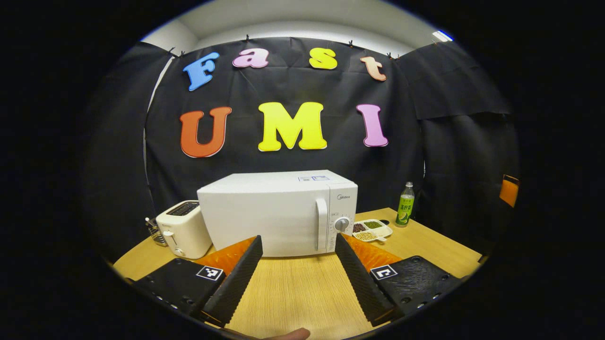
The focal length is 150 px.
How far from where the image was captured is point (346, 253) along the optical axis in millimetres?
105

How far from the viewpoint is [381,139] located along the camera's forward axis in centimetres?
74.7

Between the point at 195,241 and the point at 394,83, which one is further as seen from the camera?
the point at 394,83

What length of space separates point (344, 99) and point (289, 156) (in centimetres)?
47.3

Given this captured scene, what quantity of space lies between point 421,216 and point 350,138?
2.616 feet

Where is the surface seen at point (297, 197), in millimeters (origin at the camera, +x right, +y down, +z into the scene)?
(-9, 62, 328)

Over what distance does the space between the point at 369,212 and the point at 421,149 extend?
0.622m

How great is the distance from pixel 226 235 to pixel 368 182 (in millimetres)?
721

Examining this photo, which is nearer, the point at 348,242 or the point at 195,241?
the point at 348,242

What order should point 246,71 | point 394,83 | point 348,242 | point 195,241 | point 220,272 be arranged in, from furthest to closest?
1. point 394,83
2. point 246,71
3. point 195,241
4. point 348,242
5. point 220,272

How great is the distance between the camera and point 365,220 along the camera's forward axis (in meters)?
0.563

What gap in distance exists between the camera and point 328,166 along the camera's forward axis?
2.412 feet

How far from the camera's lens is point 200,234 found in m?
0.336

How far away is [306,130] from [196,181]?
63.2 centimetres

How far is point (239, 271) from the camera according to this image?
0.076 meters

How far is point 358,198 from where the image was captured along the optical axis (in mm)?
757

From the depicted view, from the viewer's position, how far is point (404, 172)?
0.780m

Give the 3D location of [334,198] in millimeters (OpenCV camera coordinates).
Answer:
(77, 69, 340)

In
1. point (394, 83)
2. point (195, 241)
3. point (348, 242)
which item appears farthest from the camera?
point (394, 83)

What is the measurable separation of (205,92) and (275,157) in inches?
23.63

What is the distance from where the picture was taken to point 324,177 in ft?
1.437

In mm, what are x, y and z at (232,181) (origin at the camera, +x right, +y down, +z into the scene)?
(-205, 31, 419)

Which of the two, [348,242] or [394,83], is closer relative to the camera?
[348,242]
